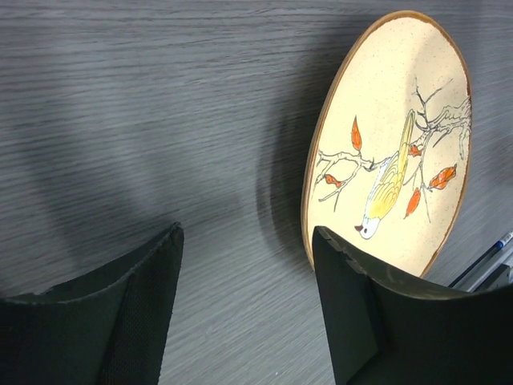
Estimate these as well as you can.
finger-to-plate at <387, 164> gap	5.2 inches
